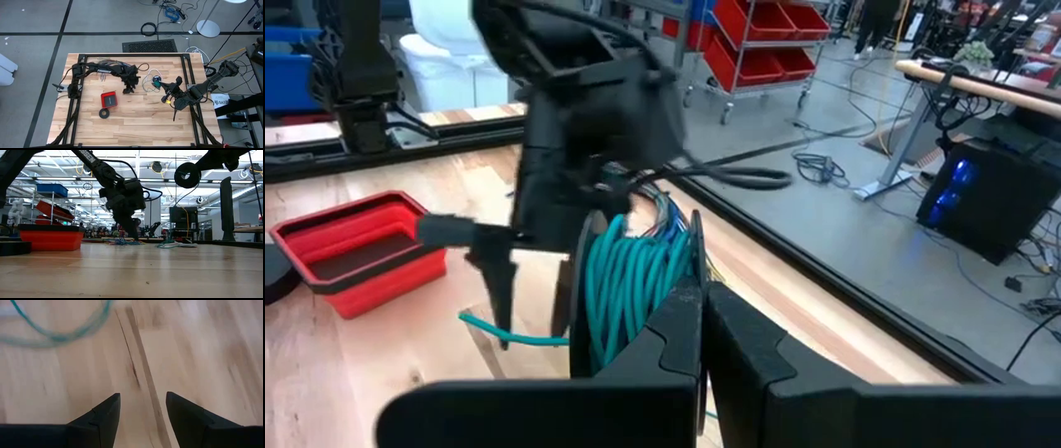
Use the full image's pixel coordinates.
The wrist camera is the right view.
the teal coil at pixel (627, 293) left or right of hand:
left
